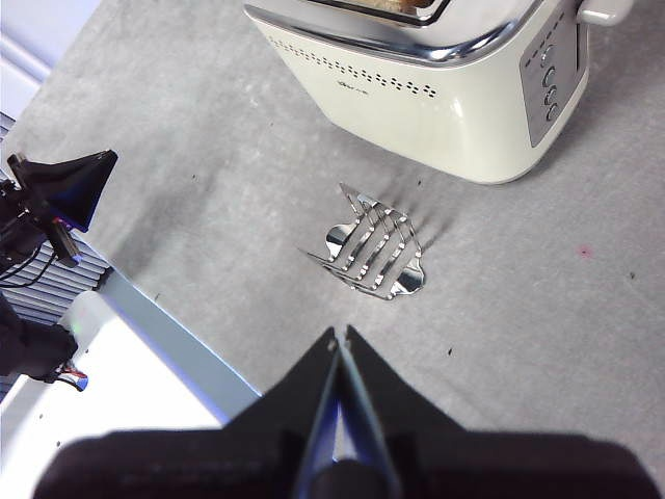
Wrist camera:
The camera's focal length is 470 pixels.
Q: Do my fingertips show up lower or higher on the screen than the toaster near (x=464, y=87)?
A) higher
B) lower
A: B
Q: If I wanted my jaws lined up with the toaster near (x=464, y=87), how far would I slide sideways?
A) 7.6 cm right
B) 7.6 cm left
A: A
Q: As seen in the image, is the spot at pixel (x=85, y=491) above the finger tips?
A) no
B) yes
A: A
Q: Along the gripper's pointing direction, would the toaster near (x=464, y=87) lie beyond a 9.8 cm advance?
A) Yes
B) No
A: A
